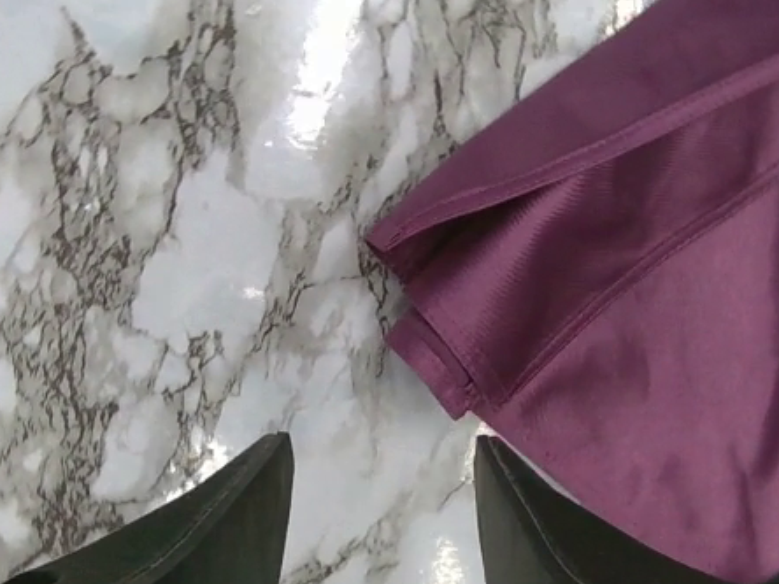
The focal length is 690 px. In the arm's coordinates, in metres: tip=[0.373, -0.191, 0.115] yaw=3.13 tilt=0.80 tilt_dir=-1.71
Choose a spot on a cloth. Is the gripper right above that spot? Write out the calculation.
Cloth: at (685, 274)
Going straight down, the gripper lands at: (355, 398)
Error right in the image ~ 0.121 m
Error up in the image ~ 0.044 m
Image right, in the arm's axes = (cos(yaw), sin(yaw)) = (cos(3.13), sin(3.13)) = (-1.000, 0.012)
Image up, in the arm's axes = (-sin(yaw), cos(yaw)) = (-0.012, -1.000)
Move = error right * image right + error up * image up = 0.121 * (-1.000, 0.012) + 0.044 * (-0.012, -1.000) = (-0.122, -0.043) m
Goal = tip + move = (0.373, -0.191) + (-0.122, -0.043) = (0.251, -0.234) m
Length of the move = sqrt((-0.122)**2 + (-0.043)**2) = 0.129 m
Lined up (within 0.02 m)? 0.129 >= 0.02, so no
